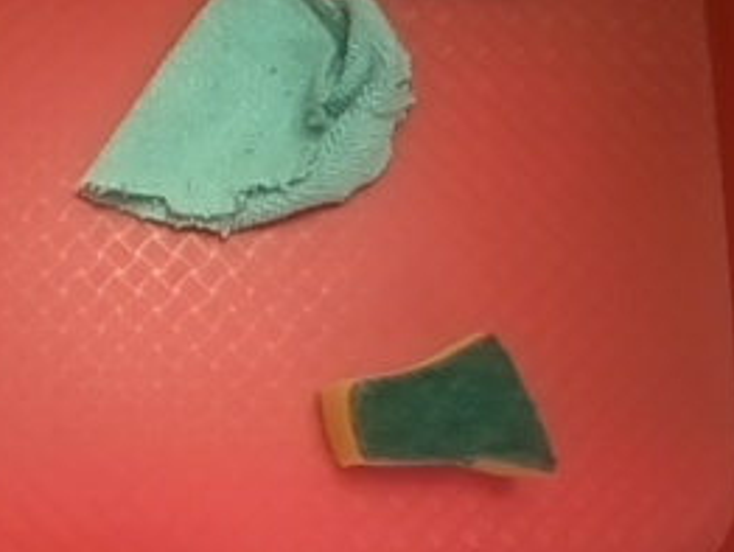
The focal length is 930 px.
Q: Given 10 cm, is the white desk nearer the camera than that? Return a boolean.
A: I can't spot any white desk.
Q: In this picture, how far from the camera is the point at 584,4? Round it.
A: about 34 cm
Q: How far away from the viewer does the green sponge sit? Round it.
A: about 27 cm
